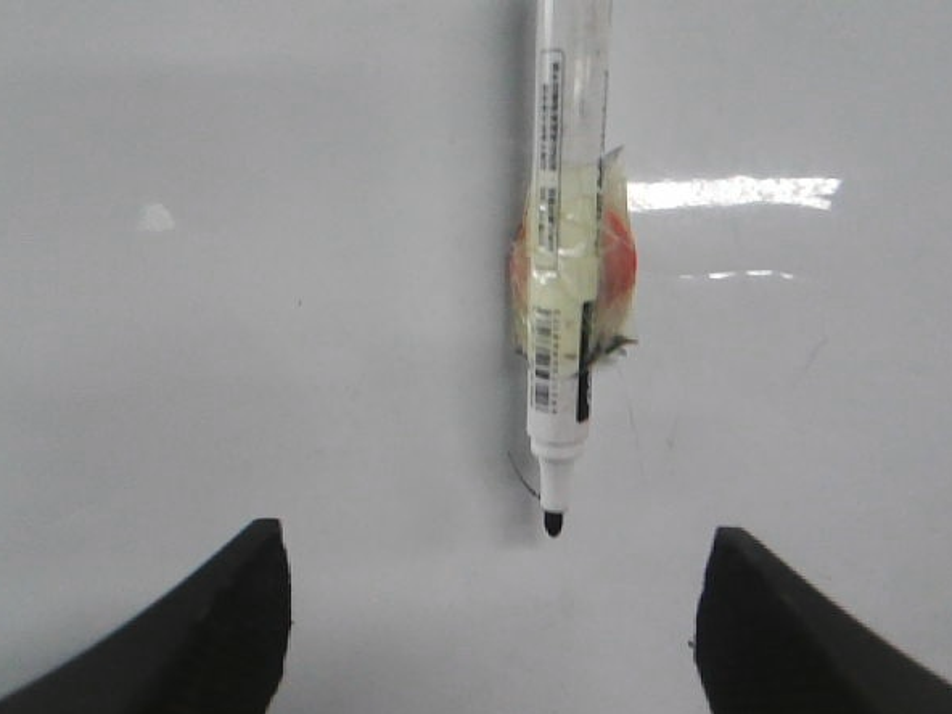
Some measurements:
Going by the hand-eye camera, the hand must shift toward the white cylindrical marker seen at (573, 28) up.
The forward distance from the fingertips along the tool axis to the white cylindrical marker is 3.1 in.
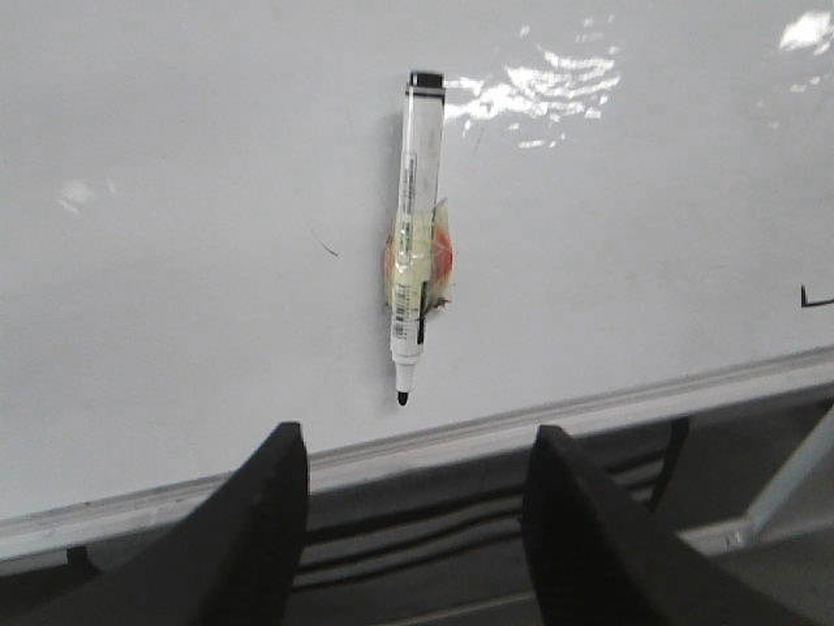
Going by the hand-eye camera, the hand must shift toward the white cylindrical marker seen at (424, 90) up.
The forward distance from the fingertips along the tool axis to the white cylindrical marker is 6.0 in.
